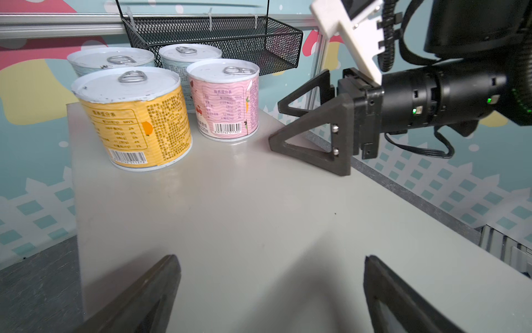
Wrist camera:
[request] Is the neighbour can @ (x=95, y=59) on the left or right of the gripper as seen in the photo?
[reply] left
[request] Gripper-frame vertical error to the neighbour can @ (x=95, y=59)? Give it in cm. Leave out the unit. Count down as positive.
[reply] -8.9
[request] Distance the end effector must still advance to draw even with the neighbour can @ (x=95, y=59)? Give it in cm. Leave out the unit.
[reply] 15.0
